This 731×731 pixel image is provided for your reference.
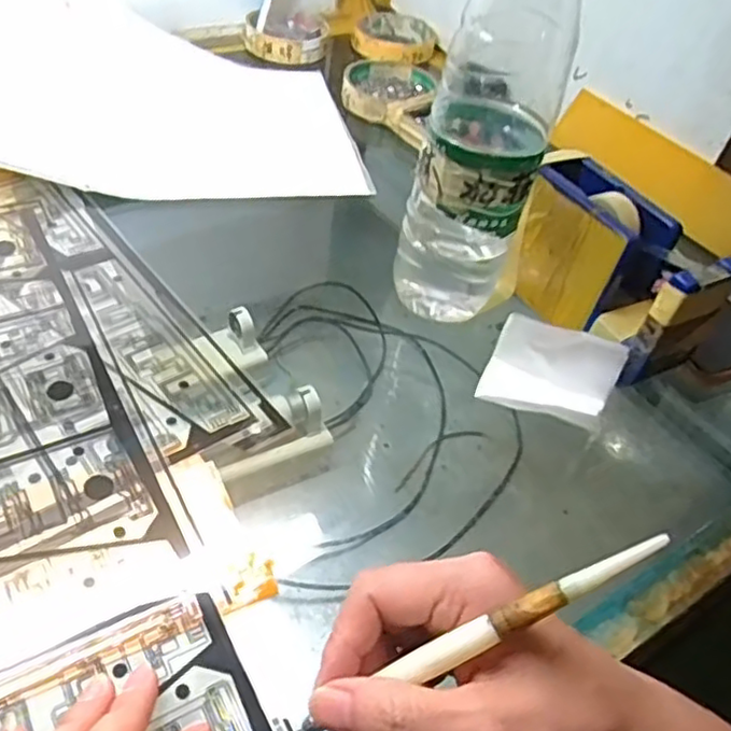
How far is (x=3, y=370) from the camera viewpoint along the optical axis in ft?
1.167

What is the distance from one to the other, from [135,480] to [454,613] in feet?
0.534

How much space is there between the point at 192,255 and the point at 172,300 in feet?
0.850

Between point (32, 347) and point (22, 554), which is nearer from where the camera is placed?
point (22, 554)

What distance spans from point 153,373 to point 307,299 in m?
0.298

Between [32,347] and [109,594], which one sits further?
[32,347]

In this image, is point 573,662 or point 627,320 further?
point 627,320

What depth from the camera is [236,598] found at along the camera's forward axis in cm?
28.7

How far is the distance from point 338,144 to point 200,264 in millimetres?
180

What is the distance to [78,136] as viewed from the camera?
1.632 feet

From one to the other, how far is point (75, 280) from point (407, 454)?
296 millimetres

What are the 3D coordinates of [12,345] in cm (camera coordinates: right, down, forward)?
(-19.3, -1.1, 37.0)

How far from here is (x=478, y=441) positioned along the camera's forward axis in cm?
60.0

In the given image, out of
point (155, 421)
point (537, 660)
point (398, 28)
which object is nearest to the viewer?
point (537, 660)

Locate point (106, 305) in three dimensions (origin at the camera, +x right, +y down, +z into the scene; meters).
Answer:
(-0.153, -0.035, 0.402)

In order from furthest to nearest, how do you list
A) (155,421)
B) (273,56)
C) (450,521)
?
(273,56) > (450,521) > (155,421)

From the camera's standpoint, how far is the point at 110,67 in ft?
1.796

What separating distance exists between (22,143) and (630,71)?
47.5cm

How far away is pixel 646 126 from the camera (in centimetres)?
58.0

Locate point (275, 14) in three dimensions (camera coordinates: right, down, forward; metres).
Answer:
(-0.089, -0.340, 0.679)

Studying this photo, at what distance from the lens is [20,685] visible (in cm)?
25.0

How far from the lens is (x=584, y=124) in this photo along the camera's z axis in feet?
2.058

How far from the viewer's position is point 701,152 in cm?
56.1
